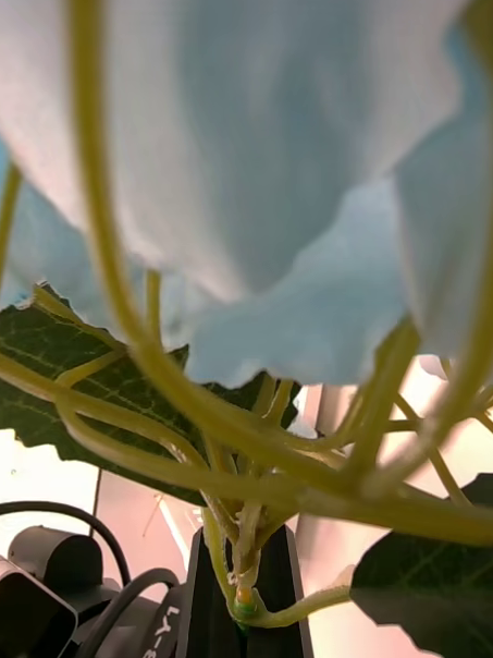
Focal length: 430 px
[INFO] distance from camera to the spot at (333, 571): 18.8 inches
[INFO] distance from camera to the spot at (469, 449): 13.9 inches
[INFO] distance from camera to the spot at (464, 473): 13.9 inches
